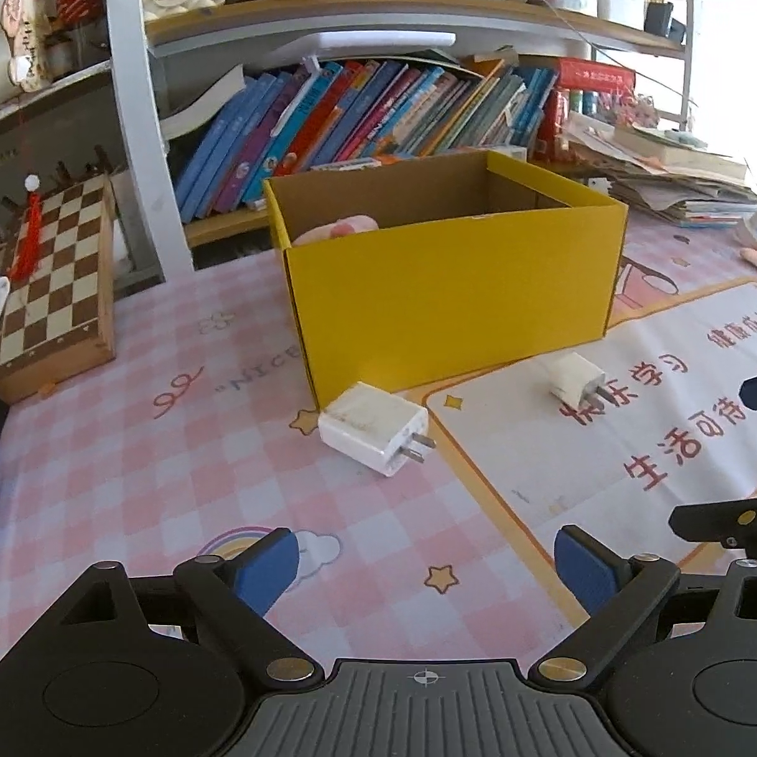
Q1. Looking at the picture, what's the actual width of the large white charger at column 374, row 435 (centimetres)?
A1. 6.3 cm

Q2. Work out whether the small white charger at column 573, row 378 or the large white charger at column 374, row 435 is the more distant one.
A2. The small white charger

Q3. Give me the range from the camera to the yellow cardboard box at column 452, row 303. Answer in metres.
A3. 0.291 m

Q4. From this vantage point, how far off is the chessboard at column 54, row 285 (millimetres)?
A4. 346 mm

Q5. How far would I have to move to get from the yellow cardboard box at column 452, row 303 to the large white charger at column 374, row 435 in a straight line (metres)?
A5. 0.101 m

